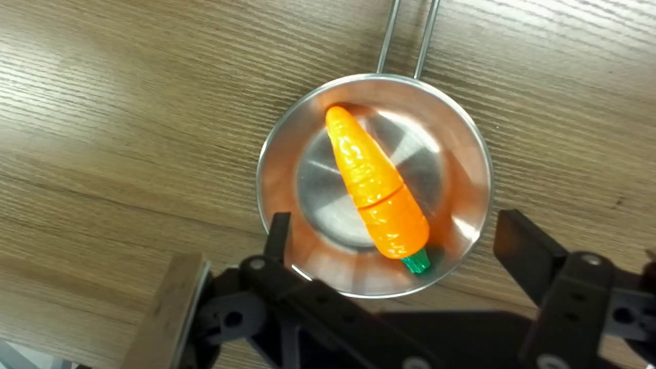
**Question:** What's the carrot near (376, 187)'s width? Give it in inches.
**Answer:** 1.3 in.

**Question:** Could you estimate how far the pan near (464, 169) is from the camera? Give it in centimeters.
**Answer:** 22.4 cm.

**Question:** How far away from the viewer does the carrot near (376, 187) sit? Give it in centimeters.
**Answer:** 21.3 cm.

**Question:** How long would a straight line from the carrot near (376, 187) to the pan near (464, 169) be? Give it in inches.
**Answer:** 2.2 in.

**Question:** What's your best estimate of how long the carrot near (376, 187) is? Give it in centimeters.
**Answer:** 11.5 cm.

